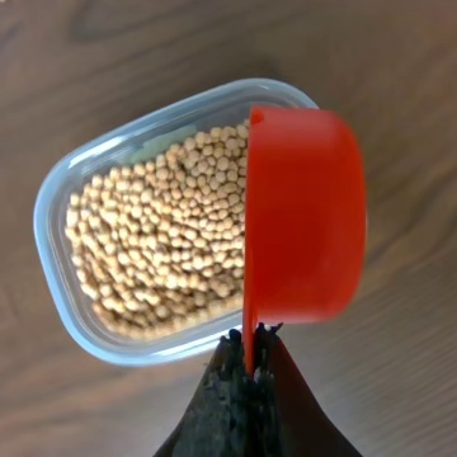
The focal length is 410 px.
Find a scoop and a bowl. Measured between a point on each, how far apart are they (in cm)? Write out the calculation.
Scoop: pixel (304, 224), depth ≈ 9.0 cm
Bowl: pixel (216, 108), depth ≈ 21.5 cm
Offset across the image ≈ 6.6 cm
Depth offset = 21.5 - 9.0 = 12.5 cm
Total distance = √(offset across the image² + depth offset²) = √(6.6² + 12.5²) = 14.1 cm
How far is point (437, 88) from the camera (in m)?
0.28
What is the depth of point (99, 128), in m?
0.29
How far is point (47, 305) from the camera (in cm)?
27.6
